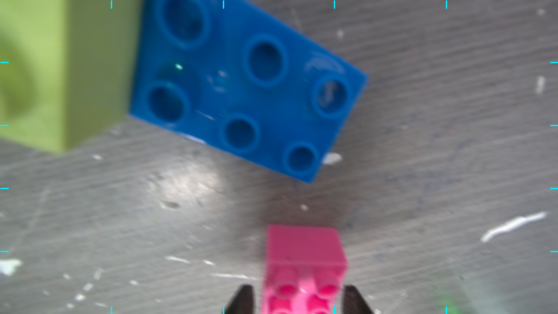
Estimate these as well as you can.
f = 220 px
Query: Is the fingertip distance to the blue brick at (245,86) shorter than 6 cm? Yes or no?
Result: no
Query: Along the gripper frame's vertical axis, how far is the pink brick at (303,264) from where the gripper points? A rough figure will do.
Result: Around 2 cm up, I think.
